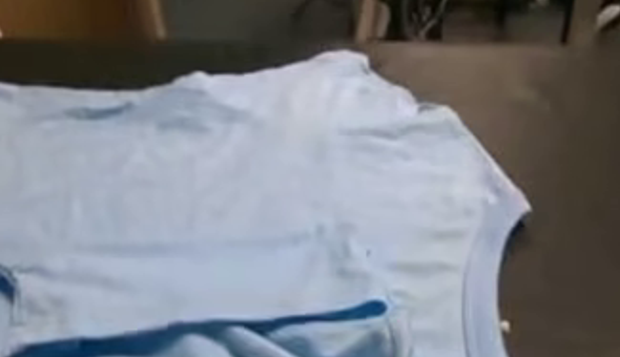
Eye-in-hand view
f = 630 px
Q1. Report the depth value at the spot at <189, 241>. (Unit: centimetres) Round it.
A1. 34 centimeters

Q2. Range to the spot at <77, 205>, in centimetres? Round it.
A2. 39 centimeters

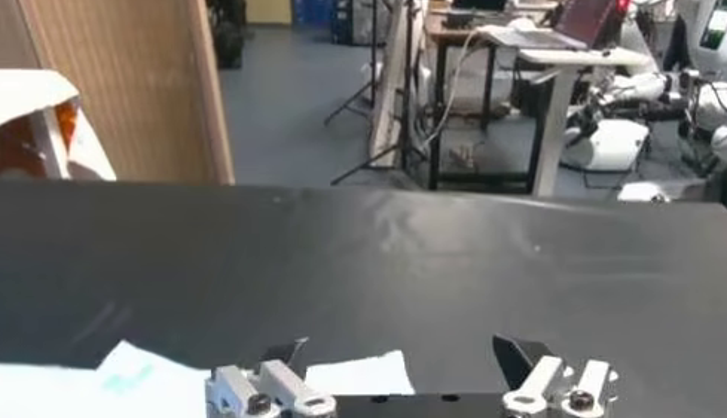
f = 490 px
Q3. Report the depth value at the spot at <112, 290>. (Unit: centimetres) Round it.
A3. 41 centimeters

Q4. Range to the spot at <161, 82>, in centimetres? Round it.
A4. 188 centimeters

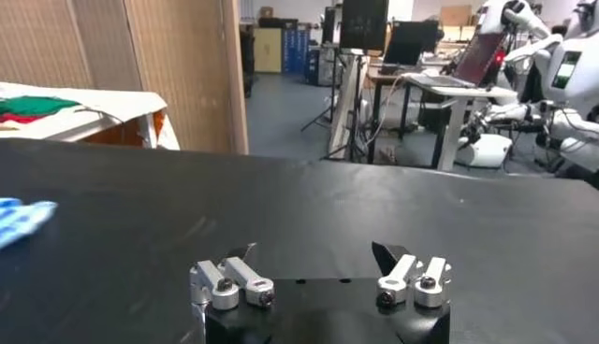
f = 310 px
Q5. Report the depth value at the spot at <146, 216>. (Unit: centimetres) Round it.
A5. 42 centimeters

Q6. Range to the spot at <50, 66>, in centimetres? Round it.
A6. 189 centimeters

